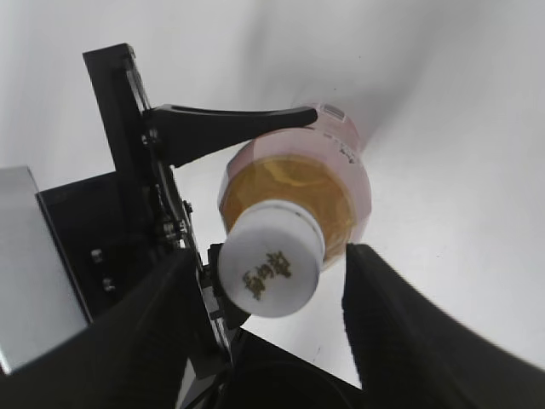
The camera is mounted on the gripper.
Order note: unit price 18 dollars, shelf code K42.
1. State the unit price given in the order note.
18 dollars
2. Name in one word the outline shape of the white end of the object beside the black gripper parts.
Round
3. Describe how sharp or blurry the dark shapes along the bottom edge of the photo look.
Blurry and out of focus
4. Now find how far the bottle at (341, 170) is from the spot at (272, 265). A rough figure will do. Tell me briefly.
My estimate is 62 mm.
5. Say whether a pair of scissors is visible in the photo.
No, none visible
